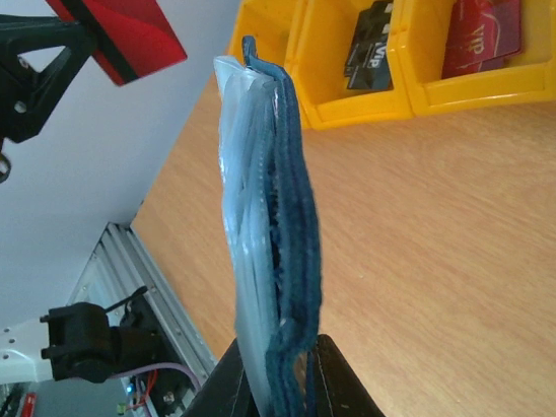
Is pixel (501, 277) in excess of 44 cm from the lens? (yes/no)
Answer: No.
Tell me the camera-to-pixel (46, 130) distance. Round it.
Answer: About 65 cm.
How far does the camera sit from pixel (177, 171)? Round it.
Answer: About 68 cm.
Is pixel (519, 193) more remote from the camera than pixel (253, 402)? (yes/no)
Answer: Yes.
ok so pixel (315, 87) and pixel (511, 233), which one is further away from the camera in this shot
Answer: Pixel (315, 87).
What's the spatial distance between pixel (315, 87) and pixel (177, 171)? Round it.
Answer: About 33 cm.
